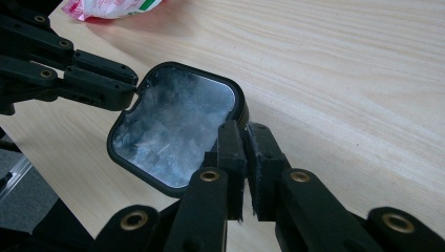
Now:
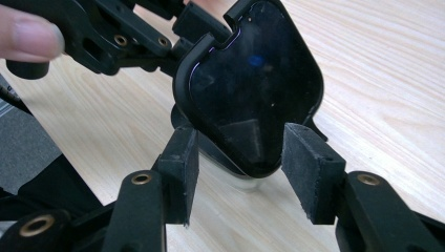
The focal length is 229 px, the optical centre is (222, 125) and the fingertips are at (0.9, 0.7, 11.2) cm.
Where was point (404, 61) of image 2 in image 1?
[384, 26]
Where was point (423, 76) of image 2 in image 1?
[409, 37]
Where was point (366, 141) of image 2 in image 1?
[351, 126]
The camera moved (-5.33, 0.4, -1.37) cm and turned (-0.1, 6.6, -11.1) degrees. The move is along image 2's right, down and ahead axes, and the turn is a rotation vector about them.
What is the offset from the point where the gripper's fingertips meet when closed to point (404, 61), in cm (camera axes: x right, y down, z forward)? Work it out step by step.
In image 1: (384, 26)
Lens distortion: small
Without the rotation = (384, 26) rotated by (0.1, -6.6, 11.1) degrees = (362, 61)
Shift in x = 362 - 404 = -42 px
Pixels from centre = 362 - 222 = 140 px
Depth = (focal length * move right - pixels from centre * move ahead) / shift = (229 * (-5.33) - 140 * (-1.37)) / (-42) = (-1220.57 - (-191.8)) / (-42) = -1028.77 / (-42) = 24.5 cm
Right of the camera ≈ 19.8 cm
Down from the camera ≈ -7.0 cm
Offset = (right, down, depth) - fingertips = (19.8, -7.0, 24.5) - (0.9, 0.7, 11.2) = (18.9, -7.7, 13.3) cm
Between the fingers? no
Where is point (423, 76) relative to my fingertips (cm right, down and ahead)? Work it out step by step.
In image 1: (409, 37)
Lens distortion: small
Without the rotation = (409, 37) rotated by (0.1, -6.6, 11.1) degrees = (381, 76)
Shift in x = 381 - 423 = -42 px
Pixels from centre = 381 - 222 = 159 px
Depth = (focal length * move right - pixels from centre * move ahead) / shift = (229 * (-5.33) - 159 * (-1.37)) / (-42) = (-1220.57 - (-217.83)) / (-42) = -1002.74 / (-42) = 23.9 cm
Right of the camera ≈ 21.3 cm
Down from the camera ≈ -5.2 cm
Offset = (right, down, depth) - fingertips = (21.3, -5.2, 23.9) - (0.9, 0.7, 11.2) = (20.4, -5.9, 12.7) cm
Between the fingers? no
